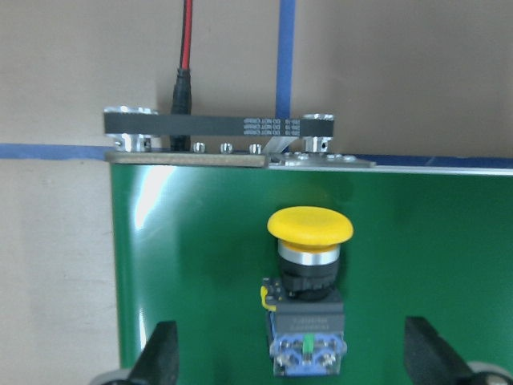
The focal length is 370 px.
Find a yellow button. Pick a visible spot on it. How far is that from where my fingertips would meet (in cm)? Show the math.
Where the fingertips would meet: pixel (287, 327), depth ~ 16.0 cm
Yellow button: pixel (310, 226), depth ~ 17.6 cm
Ahead = object depth - fingertip depth = 17.6 - 16.0 = 1.6 cm
Right of the fingertips ~ 1.2 cm
Down from the fingertips ~ -4.2 cm
Total distance = sqrt(ahead**2 + right**2 + down**2) = sqrt(1.6**2 + 1.2**2 + (-4.2)**2) = 4.7 cm
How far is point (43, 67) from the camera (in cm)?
23.7
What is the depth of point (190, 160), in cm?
18.2
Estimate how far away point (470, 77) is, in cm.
25.5
